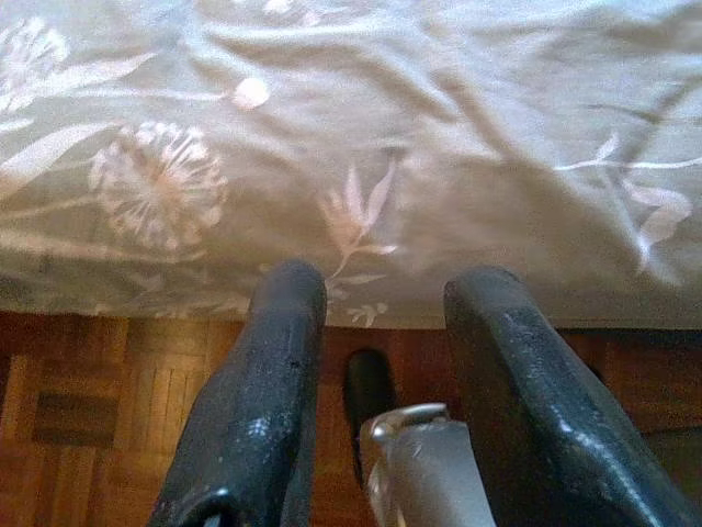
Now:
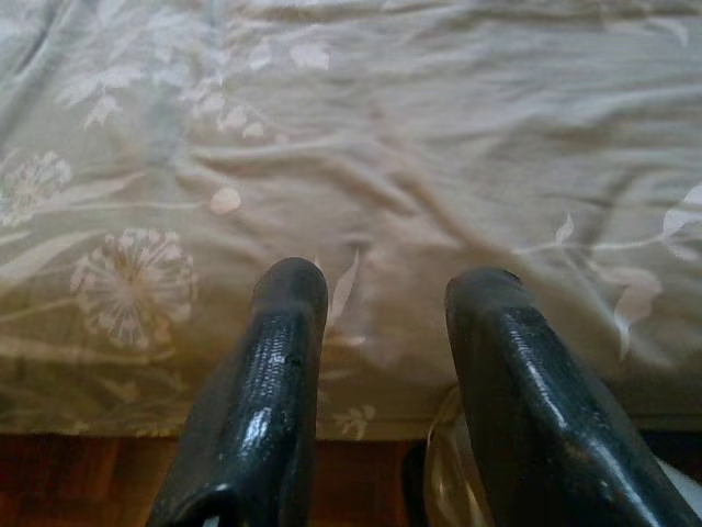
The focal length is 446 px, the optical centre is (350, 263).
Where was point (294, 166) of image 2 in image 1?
[325, 55]
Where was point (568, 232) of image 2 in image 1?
[611, 149]
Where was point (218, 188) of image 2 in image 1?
[241, 77]
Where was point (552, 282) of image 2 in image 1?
[587, 201]
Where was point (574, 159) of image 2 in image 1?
[630, 65]
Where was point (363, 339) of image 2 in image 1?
[394, 248]
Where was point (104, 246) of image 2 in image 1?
[121, 141]
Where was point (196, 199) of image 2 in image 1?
[217, 89]
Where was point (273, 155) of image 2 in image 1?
[301, 39]
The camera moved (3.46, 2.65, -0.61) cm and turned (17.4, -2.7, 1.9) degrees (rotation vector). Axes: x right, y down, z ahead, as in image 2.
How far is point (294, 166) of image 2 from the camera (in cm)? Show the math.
In image 1: (325, 55)
Lens distortion: small
With the camera's turn undone = (325, 55) rotated by (-17.4, 2.7, -1.9) degrees = (343, 204)
Disparity in x = 343 - 294 = 49 px
Pixels from centre = 343 - 350 = -7 px
Depth = (focal length × move right - pixels from centre × move ahead) / disparity = (446 × 3.46 - (-7) × (-0.61)) / 49 = (1543.16 - 4.27) / 49 = 1538.89 / 49 = 31.4 cm
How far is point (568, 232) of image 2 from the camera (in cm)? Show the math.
In image 1: (611, 149)
Lens distortion: small
With the camera's turn undone = (611, 149) rotated by (-17.4, 2.7, -1.9) degrees = (629, 277)
Disparity in x = 629 - 568 = 61 px
Pixels from centre = 629 - 350 = 279 px
Depth = (focal length × move right - pixels from centre × move ahead) / disparity = (446 × 3.46 - 279 × (-0.61)) / 61 = (1543.16 - (-170.19)) / 61 = 1713.35 / 61 = 28.1 cm
